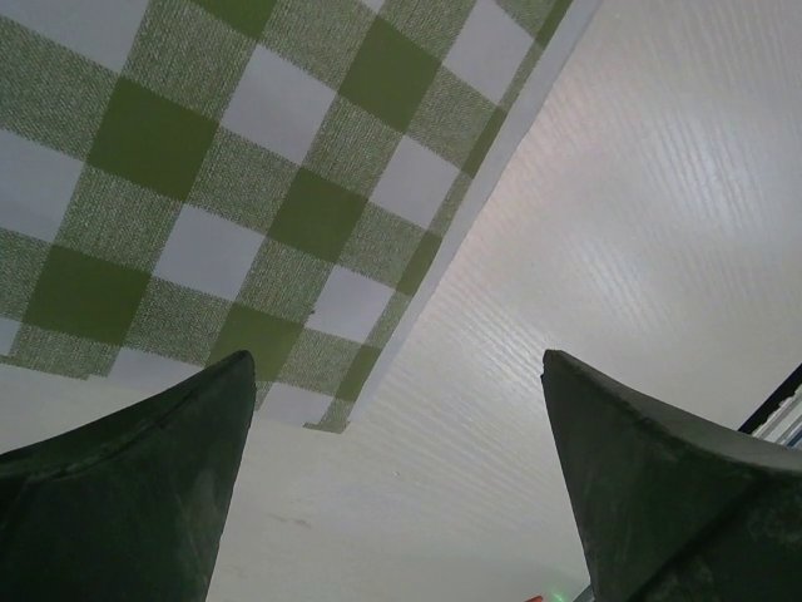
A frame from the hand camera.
> Does reaching the cloth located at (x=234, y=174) mean moving the hand left or right?
Left
> Work out how far the cloth is from the camera's viewpoint. In metres, please.
0.141 m
